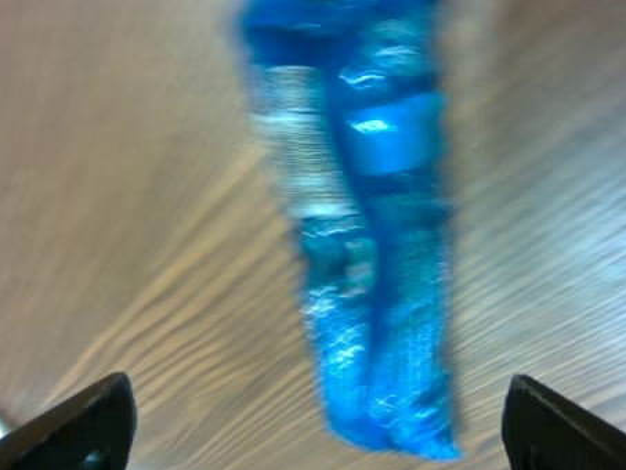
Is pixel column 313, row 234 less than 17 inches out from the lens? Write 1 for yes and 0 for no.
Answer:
1
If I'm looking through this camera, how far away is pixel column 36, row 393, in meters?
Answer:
I'd say 0.292 meters.
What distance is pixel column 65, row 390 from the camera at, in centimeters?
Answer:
Around 28.1 centimeters.
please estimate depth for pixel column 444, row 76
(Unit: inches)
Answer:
Close to 5.3 inches.
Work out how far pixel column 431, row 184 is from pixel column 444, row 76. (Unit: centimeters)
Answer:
3.5 centimeters or so.
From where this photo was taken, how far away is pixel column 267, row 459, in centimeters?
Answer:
I'd estimate 26.2 centimeters.
